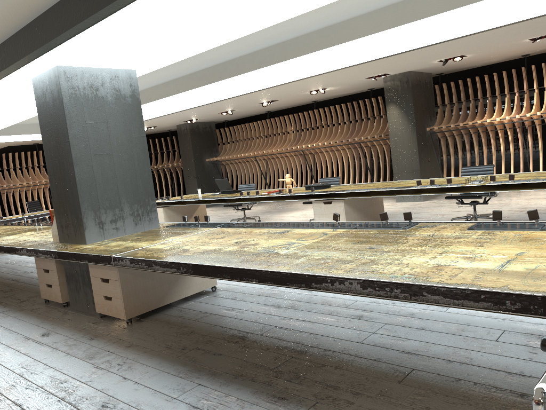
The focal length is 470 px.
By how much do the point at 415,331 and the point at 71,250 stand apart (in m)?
3.19

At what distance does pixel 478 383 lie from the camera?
2.62 meters

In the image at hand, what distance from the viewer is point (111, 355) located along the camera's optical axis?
373cm

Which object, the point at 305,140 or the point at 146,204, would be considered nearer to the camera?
the point at 146,204

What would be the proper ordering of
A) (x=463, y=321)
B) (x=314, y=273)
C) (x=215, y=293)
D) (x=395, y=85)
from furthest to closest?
(x=395, y=85) > (x=215, y=293) > (x=463, y=321) > (x=314, y=273)

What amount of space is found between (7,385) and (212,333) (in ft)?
4.99

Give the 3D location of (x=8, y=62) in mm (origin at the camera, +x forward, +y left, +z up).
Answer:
(4442, 2482, 1259)

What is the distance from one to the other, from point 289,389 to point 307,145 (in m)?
10.4

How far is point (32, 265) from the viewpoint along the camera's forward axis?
8483mm

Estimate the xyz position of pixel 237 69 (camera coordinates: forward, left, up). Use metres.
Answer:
(6.46, 0.49, 1.74)

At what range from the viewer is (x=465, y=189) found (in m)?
5.90

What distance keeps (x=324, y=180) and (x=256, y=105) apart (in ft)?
15.6

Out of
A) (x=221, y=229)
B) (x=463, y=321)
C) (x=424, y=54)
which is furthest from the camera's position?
(x=424, y=54)

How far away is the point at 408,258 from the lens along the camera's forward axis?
258 centimetres

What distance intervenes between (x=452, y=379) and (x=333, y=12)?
369 centimetres

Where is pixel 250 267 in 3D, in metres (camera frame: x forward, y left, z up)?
(2.85, 0.14, -0.42)

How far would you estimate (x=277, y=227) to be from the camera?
166 inches

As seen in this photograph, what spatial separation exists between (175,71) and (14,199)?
24447mm

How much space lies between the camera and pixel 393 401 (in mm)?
2546

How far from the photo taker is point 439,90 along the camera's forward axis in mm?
10945

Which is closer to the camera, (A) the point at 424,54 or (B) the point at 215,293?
(B) the point at 215,293

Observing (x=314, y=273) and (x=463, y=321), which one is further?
(x=463, y=321)

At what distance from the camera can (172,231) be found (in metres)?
4.90
